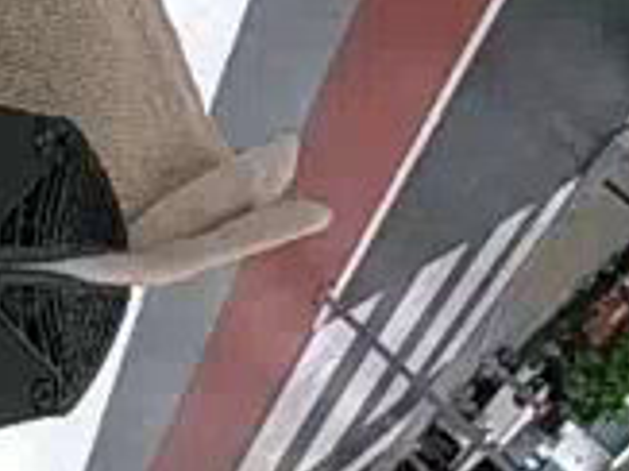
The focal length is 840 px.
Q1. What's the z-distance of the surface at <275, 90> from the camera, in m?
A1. 2.50

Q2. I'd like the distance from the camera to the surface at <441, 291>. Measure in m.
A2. 5.51

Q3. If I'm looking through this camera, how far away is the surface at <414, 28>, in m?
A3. 2.84

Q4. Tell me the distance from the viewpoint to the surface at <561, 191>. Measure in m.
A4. 6.22

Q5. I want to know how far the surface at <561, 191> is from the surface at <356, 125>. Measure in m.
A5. 3.63

